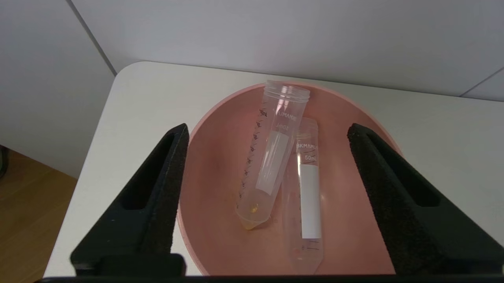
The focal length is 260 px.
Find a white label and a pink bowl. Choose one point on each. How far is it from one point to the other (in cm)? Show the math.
White label: pixel (308, 170), depth ≈ 18.9 cm
Pink bowl: pixel (231, 250), depth ≈ 17.9 cm
Offset in the image plane ≈ 8.0 cm
Depth offset = 18.9 - 17.9 = 1.0 cm
Distance = √(offset in the image plane² + depth offset²) = √(8.0² + 1.0²) = 8.1 cm
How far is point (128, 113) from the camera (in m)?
0.251
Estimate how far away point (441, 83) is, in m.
0.275
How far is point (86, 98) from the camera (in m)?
0.354
